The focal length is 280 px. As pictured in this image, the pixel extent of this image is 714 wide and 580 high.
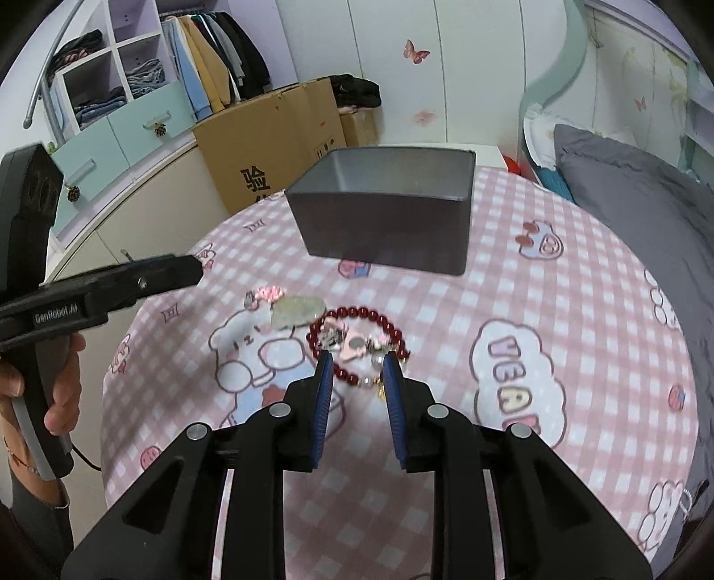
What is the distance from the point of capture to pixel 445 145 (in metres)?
1.17

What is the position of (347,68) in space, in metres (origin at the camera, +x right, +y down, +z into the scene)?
(-0.044, -1.074, 1.021)

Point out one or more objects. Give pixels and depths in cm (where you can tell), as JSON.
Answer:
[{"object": "small pink charm", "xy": [270, 292], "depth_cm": 22.3}, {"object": "grey metal tin", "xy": [388, 214], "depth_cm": 18.1}, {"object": "grey cover", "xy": [643, 188]}, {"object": "pale green jade pendant", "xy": [297, 310], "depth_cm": 20.6}]

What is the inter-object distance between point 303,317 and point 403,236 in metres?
0.09

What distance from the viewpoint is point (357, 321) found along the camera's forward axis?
0.19m

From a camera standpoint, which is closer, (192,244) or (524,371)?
(524,371)

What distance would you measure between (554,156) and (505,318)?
3.585 feet

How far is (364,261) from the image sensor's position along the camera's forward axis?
0.743ft

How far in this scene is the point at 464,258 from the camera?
18.8cm

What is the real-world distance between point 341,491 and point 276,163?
2.886 feet

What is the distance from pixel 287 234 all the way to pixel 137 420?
0.23 meters

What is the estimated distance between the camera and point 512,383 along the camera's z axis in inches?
5.34

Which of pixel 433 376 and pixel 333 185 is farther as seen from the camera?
pixel 333 185

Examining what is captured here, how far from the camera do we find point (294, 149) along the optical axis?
73.5 cm

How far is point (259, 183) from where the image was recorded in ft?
2.84

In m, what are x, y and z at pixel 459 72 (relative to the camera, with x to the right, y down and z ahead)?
(0.468, -0.990, 0.893)

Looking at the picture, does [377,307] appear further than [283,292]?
No

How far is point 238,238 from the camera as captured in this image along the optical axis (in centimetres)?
29.9
